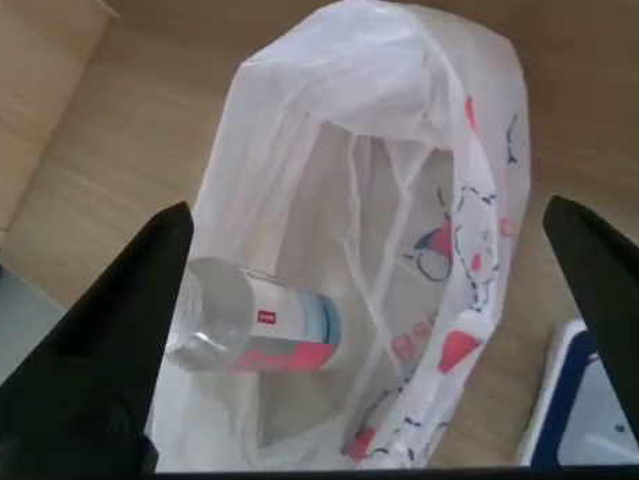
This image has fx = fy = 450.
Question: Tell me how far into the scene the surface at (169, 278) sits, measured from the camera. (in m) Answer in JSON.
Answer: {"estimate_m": 0.105}

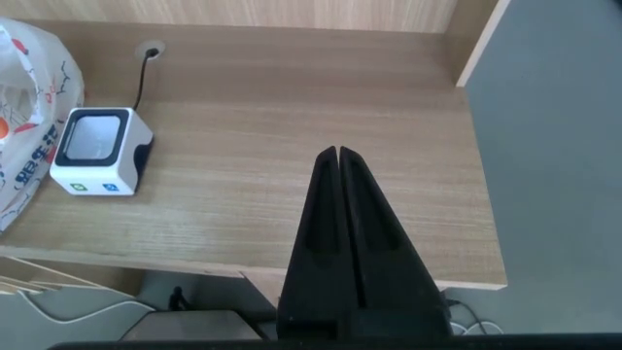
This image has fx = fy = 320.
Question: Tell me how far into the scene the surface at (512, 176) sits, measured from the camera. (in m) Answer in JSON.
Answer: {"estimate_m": 1.236}

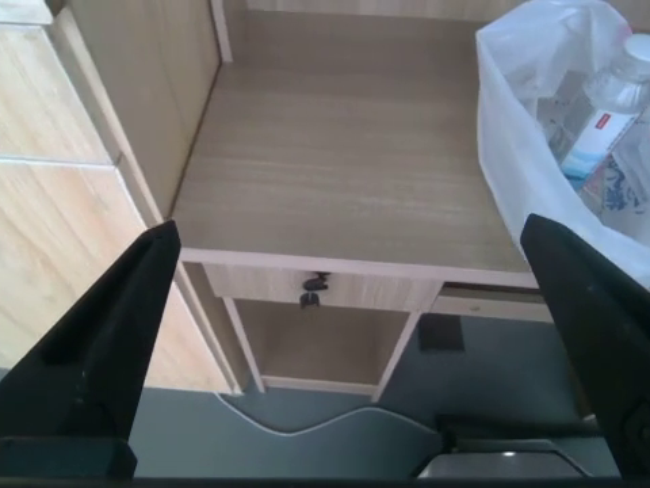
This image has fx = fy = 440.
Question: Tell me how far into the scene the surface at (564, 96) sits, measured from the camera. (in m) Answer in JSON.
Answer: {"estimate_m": 0.617}

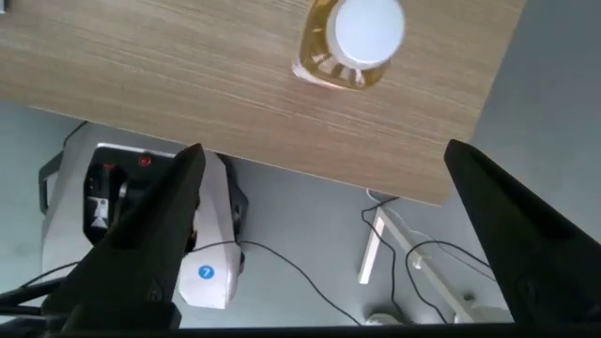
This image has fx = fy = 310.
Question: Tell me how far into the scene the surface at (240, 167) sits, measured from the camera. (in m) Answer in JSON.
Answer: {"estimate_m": 1.056}

